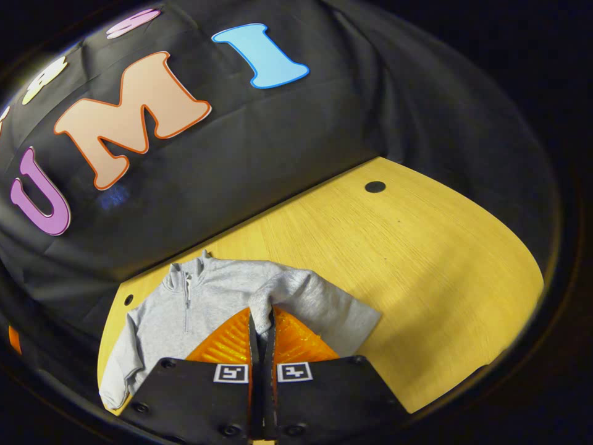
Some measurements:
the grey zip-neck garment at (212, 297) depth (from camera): 36 centimetres.
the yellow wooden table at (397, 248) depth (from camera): 34 centimetres.
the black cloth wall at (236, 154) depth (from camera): 47 centimetres.
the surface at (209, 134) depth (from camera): 42 centimetres.
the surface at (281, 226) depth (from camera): 51 centimetres.
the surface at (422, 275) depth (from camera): 28 centimetres.
